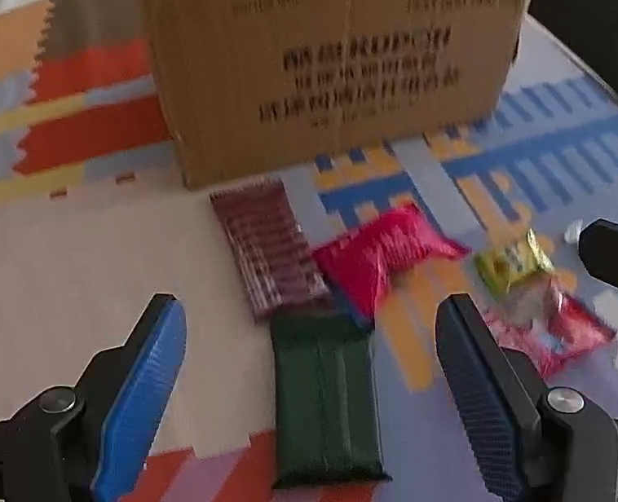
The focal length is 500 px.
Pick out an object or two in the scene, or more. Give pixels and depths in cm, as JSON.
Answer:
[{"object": "red packet", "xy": [549, 332], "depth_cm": 23.9}, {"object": "pink packet", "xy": [386, 254], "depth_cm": 25.8}, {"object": "dark green packet", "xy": [325, 405], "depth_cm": 23.1}, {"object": "maroon packet", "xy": [268, 254], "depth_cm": 28.1}, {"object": "cardboard box", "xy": [333, 46], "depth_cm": 25.4}, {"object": "yellow-green candy", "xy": [513, 262], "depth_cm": 26.9}]

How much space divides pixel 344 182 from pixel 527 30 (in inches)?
11.29

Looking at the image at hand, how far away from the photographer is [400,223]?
10.48 inches

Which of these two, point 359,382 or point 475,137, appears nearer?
point 359,382

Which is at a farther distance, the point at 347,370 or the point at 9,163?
the point at 9,163

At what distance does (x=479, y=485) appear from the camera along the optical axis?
0.21 m

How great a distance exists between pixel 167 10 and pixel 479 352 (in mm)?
199

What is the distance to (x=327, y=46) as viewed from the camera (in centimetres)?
25.3

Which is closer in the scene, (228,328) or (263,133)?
(228,328)

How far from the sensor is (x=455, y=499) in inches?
8.28

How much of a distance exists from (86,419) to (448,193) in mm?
279

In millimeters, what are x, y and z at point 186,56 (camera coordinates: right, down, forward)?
(-62, -96, 231)

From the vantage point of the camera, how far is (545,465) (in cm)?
6.9

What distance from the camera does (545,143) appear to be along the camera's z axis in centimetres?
34.3

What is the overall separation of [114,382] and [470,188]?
28.0cm

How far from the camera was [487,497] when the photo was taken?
0.21 metres

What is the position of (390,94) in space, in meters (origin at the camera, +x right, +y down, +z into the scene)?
(0.052, -0.097, 0.300)

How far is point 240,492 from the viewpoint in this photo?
0.705 ft
